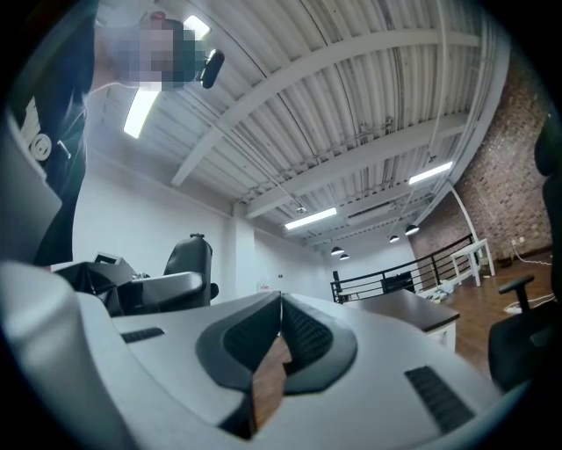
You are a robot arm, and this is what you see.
depth reading for the spot at pixel (169, 163) (meters): 1.8
distant one of the spot at pixel (280, 129), the spot at pixel (320, 206): spot at pixel (320, 206)
the spot at pixel (277, 243) vs the spot at pixel (230, 244) nearer: spot at pixel (230, 244)
the spot at pixel (229, 176) or the spot at pixel (300, 213) in front: spot at pixel (229, 176)
est. distance the spot at pixel (300, 213) to the spot at pixel (230, 244) (meters): 2.2
line length the spot at pixel (280, 129) to the spot at pixel (169, 163) (meters): 1.9
dist the spot at pixel (320, 206) to the spot at pixel (229, 176) (meters): 2.5
